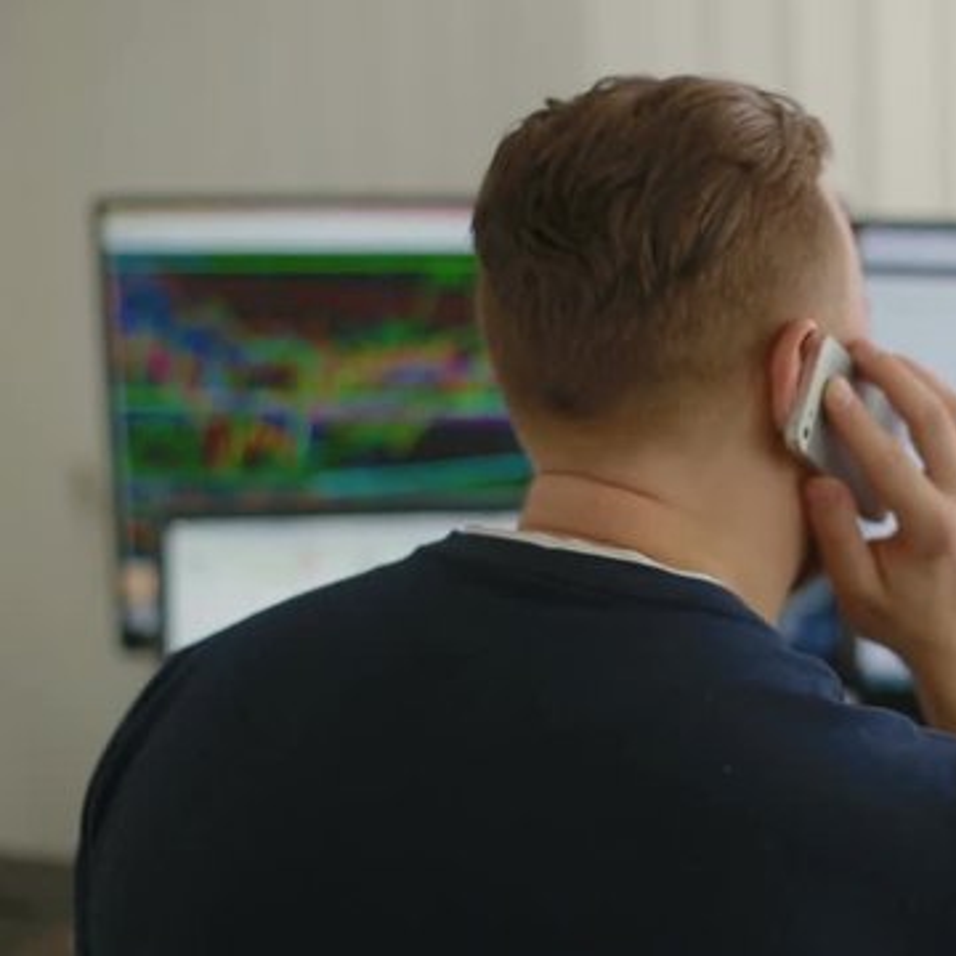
How far apart, point to point, are the white smartphone at column 821, row 431 and the spot at pixel column 699, row 14? 0.87 m
in the picture how much farther away the spot at pixel column 158, row 471 is than the white smartphone at column 821, row 431 0.79 m
Compute the depth of the spot at pixel column 397, row 41 in camera coordinates. 2.54 m
What's the camera depth reading for the spot at pixel column 851, row 779? 1.46 m
